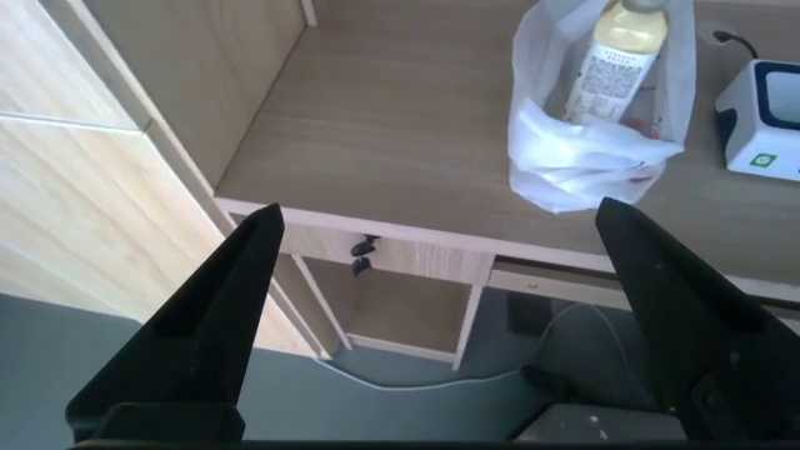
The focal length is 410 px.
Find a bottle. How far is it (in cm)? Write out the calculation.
Position in the image: (631, 26)
Opposite edges: (589, 50), (647, 72)
Apparent span = √((647 − 589)² + (72 − 50)²) = 62 px
Real span ≈ 5.4 cm
Depth = focal length × real span ÷ apparent span = 410 × 5.4 ÷ 62 = 35.7 cm
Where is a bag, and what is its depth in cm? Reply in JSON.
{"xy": [579, 163], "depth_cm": 35.1}
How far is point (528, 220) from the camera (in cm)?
39.3
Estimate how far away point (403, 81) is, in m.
0.51
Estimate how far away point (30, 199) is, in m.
0.47
